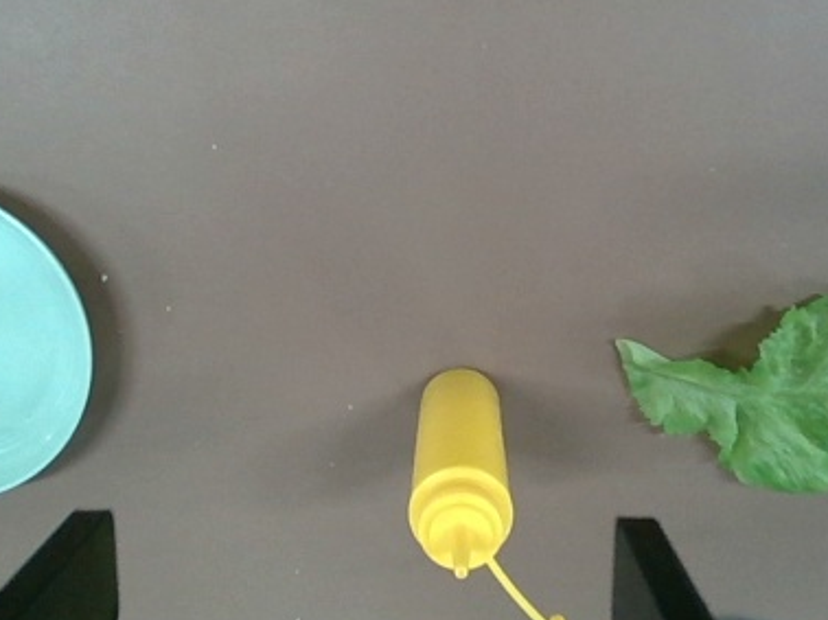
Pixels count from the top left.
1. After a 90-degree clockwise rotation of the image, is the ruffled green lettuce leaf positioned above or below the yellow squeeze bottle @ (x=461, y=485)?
below
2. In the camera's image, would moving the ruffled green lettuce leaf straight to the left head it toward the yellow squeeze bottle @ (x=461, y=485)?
yes
